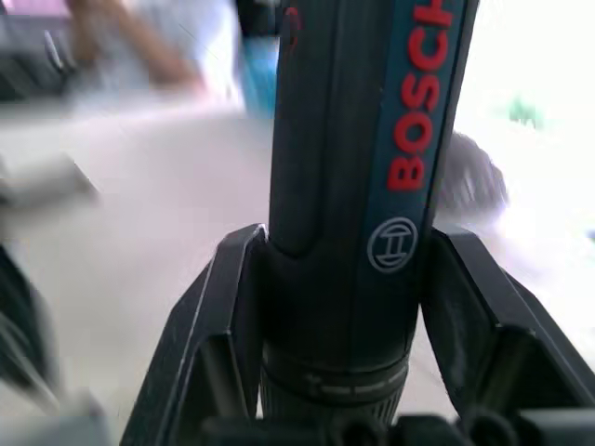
### Using depth, how far is pixel column 294, row 412 from pixel column 348, row 215, in centimetres?
Just about 5.0 cm.

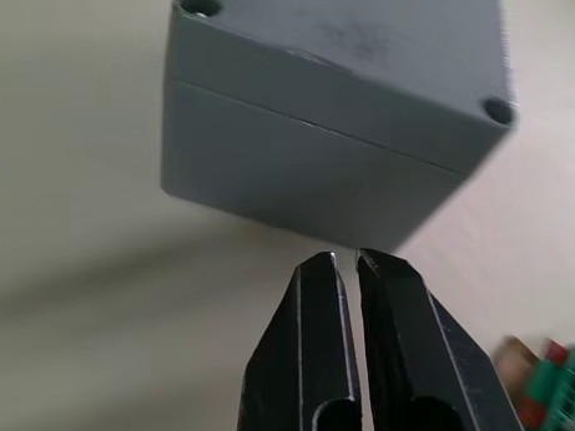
### Using depth, how far is pixel column 391, row 162 from pixel column 322, row 255, in centimetres?
Just about 2.5 cm.

